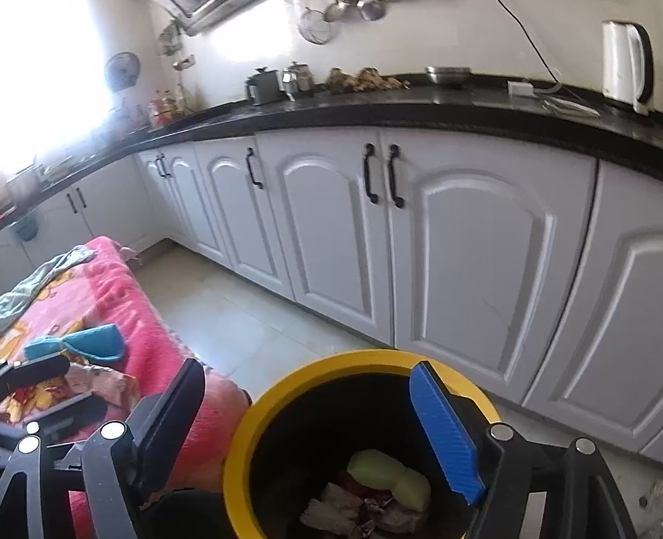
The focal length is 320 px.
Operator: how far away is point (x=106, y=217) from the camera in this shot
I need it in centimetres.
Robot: 150.8 centimetres from the camera.
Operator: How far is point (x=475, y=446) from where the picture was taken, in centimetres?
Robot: Around 7.4 centimetres.
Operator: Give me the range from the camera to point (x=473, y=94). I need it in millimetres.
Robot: Close to 558 millimetres.
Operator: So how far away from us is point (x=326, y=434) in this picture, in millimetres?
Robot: 388 millimetres or so.
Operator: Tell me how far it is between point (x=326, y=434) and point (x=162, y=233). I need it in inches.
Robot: Just about 71.7 inches.
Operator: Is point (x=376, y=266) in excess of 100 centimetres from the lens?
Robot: no
